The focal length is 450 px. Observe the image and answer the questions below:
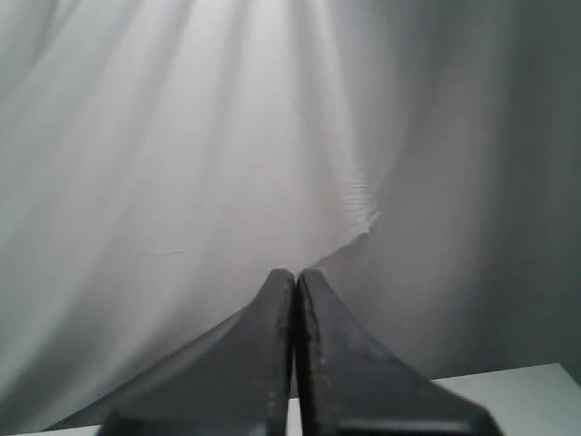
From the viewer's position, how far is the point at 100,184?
2.834 feet

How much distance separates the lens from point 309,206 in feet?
2.726

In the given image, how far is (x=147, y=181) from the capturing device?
0.855 metres

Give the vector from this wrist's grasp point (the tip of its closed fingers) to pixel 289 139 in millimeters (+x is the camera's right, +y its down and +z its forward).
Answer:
(-2, -144, 695)

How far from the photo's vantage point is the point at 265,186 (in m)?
0.831

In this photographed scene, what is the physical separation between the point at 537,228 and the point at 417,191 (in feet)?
0.755

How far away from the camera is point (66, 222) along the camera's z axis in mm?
877

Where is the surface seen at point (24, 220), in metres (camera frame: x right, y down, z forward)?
(-0.514, 0.039, 0.875)

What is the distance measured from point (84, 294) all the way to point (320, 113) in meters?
0.581

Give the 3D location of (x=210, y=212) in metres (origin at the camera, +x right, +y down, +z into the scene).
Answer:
(-0.151, 0.023, 0.847)

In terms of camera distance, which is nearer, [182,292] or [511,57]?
[511,57]

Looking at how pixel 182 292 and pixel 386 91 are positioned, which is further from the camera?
pixel 182 292

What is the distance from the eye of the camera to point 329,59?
0.779m

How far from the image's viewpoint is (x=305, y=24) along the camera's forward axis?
77.5 centimetres

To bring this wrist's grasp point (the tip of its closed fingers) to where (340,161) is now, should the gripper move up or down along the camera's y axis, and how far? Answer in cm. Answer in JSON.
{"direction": "up", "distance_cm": 10.4}

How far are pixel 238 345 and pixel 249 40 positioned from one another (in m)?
0.785

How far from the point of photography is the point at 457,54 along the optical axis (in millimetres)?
791

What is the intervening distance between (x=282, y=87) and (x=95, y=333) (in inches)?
23.94

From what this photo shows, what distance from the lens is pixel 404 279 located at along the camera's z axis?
85.5cm

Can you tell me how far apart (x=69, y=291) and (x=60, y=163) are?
0.835ft

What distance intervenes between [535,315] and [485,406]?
33.7 centimetres

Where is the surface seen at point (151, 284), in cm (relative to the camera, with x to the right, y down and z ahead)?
(-26.9, 16.5, 87.3)

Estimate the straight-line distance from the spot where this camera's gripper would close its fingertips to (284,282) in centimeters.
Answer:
2.1

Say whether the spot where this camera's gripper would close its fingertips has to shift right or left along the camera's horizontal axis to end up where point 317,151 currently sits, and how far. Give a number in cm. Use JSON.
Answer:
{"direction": "right", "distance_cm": 4.9}
